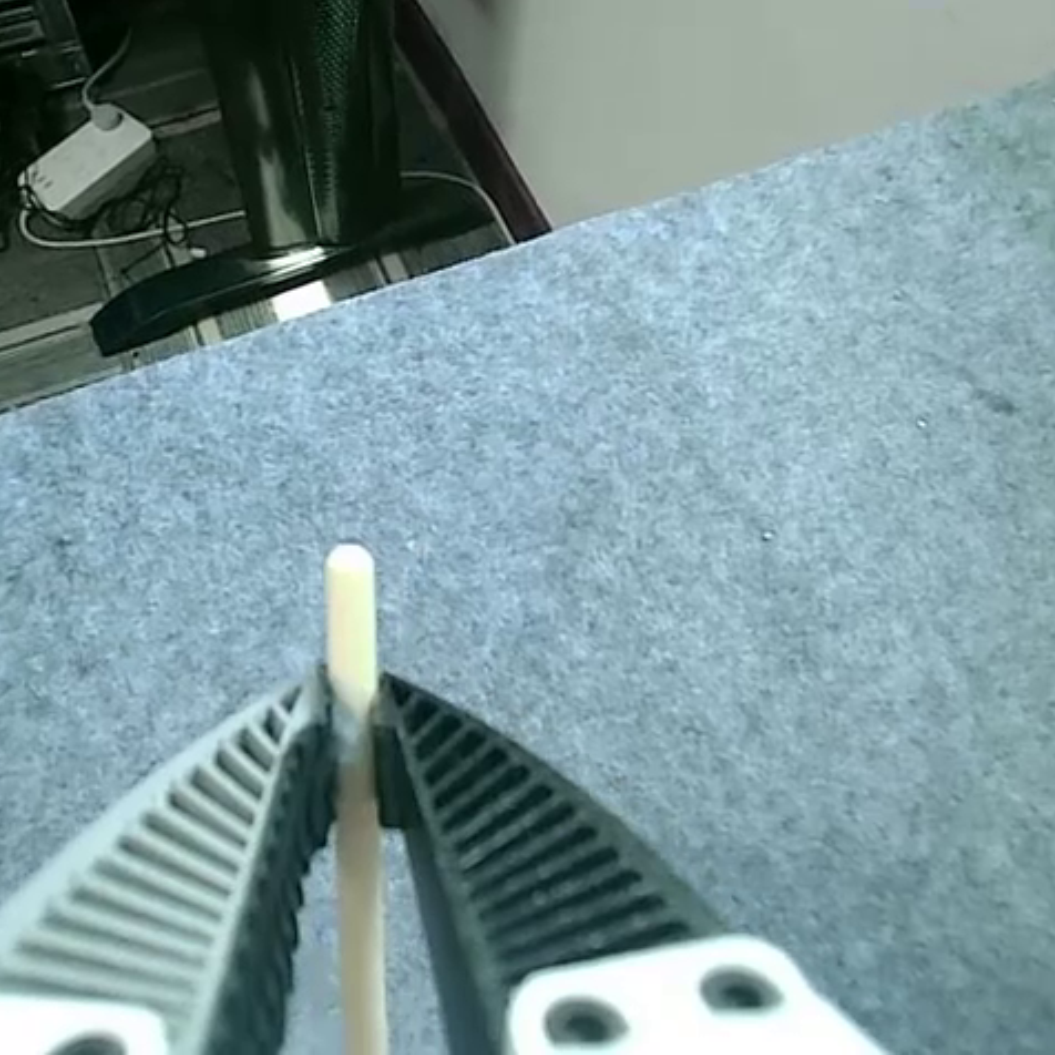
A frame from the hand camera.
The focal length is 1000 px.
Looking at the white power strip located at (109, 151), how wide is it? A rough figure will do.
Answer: around 0.09 m
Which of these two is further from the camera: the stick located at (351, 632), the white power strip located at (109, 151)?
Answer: the white power strip
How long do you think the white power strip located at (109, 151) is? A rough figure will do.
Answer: around 0.16 m
